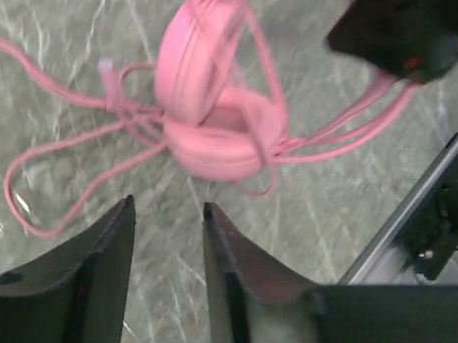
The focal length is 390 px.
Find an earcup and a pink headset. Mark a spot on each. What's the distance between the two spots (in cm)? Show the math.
Earcup: at (216, 150), depth ≈ 31.4 cm
Pink headset: at (222, 130), depth ≈ 31.9 cm
Gap in the image plane ≈ 1.7 cm
Depth gap = 31.9 - 31.4 = 0.5 cm
Straight-line distance = sqrt(gap in the image plane^2 + depth gap^2) = sqrt(1.7^2 + 0.5^2) = 1.8 cm
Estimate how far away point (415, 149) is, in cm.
50.2
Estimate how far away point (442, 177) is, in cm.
49.7
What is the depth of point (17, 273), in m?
0.08
